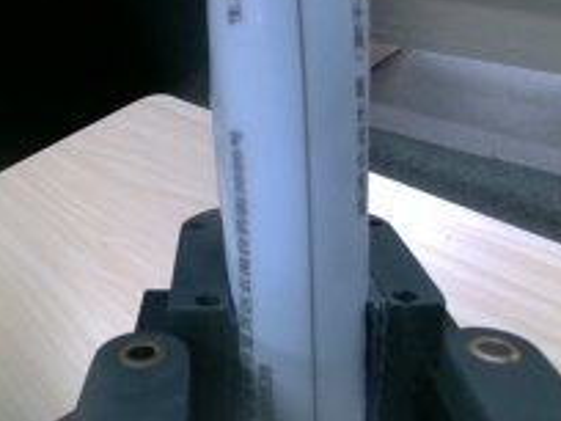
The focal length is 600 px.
The vector from the tube at column 292, row 169 to the surface at column 262, row 229 has a length of 0.9 cm.
Out of the surface at column 424, row 240 and the tube at column 292, row 169, the one further from the camera is the surface at column 424, row 240.
The surface at column 452, row 9 has a depth from the camera of 147.2 cm.
The camera depth at the surface at column 298, row 125 is 7.1 cm.
The surface at column 262, row 229 appears at a camera distance of 7.4 cm.
The direct distance between the surface at column 455, row 100 and the surface at column 15, row 238 works out to 159.7 cm.
In the comparison between the surface at column 15, row 238 and the surface at column 400, row 127, the closer to the camera is the surface at column 15, row 238.
The camera is separated from the surface at column 455, row 100 by 183.8 cm.
